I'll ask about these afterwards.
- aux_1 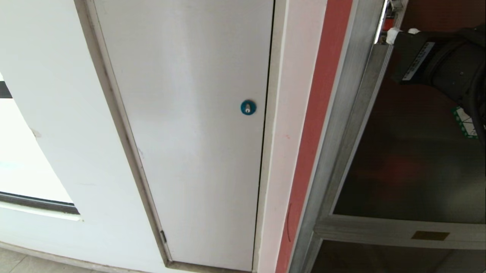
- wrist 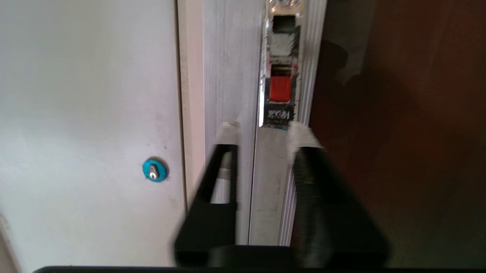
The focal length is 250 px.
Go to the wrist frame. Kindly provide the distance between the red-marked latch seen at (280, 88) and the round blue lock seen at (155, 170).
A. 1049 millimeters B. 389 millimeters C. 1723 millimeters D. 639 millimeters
B.
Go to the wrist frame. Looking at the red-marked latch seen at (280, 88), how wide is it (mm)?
12 millimeters
